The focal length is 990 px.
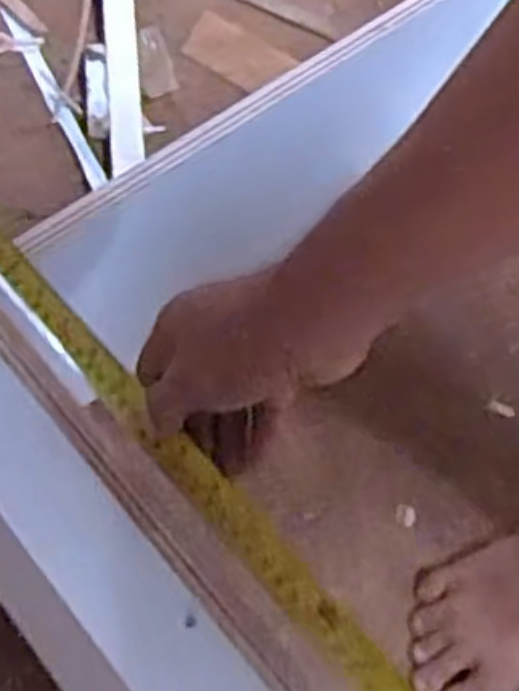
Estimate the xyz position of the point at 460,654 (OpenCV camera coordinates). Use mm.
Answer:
(148, 231, 816)

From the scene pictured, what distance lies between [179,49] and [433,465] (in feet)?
1.669

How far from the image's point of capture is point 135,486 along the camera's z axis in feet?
1.738

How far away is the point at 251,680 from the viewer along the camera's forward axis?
0.507 metres

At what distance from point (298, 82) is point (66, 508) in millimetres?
340

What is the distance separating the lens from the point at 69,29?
3.475 feet

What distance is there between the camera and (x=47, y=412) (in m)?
0.545

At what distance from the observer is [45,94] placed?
1.011 m

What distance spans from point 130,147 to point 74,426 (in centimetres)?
50.7

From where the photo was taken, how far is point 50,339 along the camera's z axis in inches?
21.62

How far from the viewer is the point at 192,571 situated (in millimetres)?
521

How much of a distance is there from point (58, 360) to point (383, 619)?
17.11 inches

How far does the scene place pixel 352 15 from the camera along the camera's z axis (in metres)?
1.134

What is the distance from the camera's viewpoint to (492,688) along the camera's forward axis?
803 millimetres

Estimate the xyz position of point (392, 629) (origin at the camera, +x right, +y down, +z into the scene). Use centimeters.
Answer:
(10.3, 22.4, 85.4)

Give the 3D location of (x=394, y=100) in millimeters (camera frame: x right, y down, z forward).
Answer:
(111, -204, 823)
